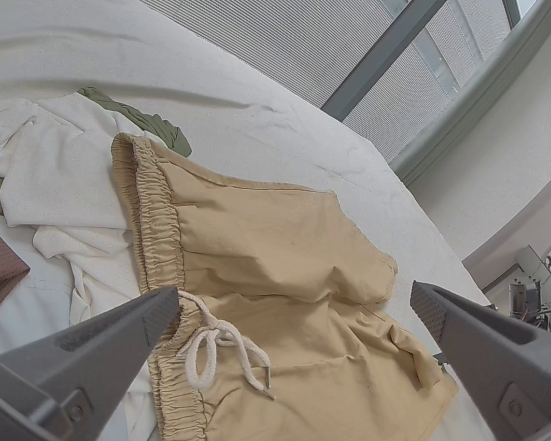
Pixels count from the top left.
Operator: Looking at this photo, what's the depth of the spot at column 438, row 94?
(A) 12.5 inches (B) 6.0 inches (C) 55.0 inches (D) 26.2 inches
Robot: C
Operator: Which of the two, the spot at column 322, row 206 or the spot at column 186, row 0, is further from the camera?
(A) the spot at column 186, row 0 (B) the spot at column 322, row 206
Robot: A
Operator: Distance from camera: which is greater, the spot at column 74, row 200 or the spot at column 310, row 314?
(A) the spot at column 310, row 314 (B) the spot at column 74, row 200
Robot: A
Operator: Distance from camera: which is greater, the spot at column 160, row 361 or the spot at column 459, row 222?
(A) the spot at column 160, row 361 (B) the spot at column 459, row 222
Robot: B
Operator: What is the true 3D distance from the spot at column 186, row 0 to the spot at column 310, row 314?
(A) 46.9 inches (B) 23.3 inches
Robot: A
